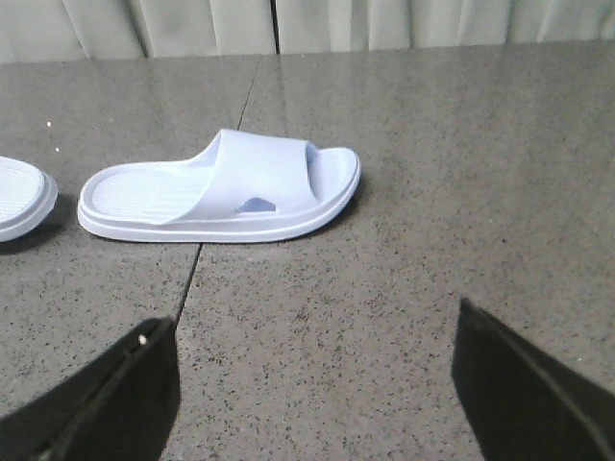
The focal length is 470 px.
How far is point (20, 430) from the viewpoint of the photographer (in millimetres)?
70

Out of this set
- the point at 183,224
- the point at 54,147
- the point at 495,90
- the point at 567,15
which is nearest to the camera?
the point at 183,224

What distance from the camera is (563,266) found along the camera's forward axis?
342 millimetres

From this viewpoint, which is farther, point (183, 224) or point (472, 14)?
point (472, 14)

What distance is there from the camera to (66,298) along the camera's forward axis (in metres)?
0.347

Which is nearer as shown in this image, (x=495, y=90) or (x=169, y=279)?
(x=169, y=279)

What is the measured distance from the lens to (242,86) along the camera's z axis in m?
0.612

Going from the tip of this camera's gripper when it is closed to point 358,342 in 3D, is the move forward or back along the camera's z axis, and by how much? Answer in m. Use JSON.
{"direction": "forward", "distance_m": 0.187}

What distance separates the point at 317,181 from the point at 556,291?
193 mm

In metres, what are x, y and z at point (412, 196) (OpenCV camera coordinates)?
(0.095, -0.020, 0.415)

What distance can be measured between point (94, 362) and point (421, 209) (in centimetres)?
34.0

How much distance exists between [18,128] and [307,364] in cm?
46.9

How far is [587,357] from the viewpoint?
11.26 inches

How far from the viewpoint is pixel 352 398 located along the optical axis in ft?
0.903

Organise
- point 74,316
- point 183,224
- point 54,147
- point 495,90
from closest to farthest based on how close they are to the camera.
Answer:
point 74,316, point 183,224, point 54,147, point 495,90

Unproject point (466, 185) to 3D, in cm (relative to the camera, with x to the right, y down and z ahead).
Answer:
(14.4, -3.0, 42.2)

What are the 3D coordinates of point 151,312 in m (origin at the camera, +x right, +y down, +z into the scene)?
(-0.107, 0.065, 0.332)

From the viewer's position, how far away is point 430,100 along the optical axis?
55.2 cm

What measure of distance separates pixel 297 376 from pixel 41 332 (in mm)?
179

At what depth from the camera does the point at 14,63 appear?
0.721 metres

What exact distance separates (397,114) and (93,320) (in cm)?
37.0

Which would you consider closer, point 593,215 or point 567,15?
point 593,215

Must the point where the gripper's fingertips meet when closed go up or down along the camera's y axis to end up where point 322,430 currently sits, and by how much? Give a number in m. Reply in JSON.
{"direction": "down", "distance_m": 0.084}

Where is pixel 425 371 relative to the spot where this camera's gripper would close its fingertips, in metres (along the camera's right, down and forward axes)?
(0.069, 0.059, 0.169)

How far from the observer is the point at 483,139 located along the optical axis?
47.9 cm

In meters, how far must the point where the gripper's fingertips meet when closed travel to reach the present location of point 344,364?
0.186

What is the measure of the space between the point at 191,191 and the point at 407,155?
0.694ft
